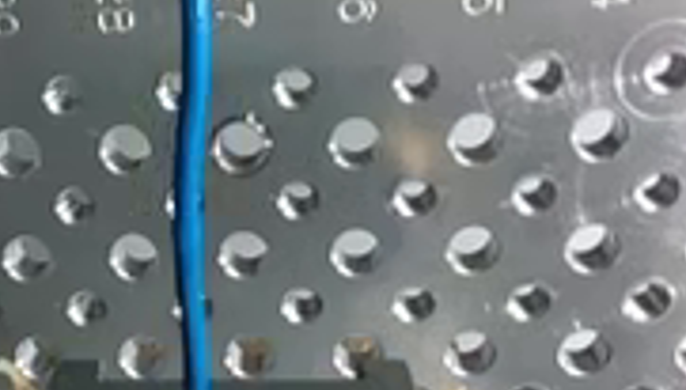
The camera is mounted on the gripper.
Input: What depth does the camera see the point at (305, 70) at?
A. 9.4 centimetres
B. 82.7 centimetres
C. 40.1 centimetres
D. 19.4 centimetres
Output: D.
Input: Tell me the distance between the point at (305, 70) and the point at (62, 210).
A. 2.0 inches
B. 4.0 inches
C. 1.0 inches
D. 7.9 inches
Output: A.
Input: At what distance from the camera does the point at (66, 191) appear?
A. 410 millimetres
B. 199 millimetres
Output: B.
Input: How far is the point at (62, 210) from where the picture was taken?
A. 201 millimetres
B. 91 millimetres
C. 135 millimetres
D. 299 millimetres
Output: A.
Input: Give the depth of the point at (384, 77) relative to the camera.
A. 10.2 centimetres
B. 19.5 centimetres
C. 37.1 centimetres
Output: B.
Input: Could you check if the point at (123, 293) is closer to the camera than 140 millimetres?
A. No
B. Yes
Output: A.
